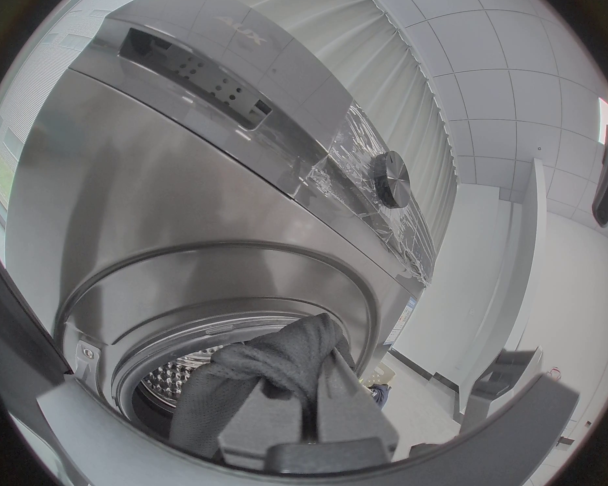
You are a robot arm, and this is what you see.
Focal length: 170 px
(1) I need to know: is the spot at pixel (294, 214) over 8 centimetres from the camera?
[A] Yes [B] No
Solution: A
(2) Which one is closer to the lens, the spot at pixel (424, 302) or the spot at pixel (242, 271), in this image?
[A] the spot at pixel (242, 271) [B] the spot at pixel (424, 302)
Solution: A
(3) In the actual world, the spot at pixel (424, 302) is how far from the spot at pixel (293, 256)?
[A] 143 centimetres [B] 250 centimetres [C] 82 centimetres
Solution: B
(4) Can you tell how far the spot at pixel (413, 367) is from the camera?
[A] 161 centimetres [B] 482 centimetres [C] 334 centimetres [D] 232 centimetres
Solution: A
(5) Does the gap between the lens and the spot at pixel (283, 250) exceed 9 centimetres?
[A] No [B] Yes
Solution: B
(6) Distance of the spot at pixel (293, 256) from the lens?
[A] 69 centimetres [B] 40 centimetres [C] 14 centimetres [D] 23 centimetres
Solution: C
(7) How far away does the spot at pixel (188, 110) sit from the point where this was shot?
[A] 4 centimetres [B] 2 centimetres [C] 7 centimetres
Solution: C
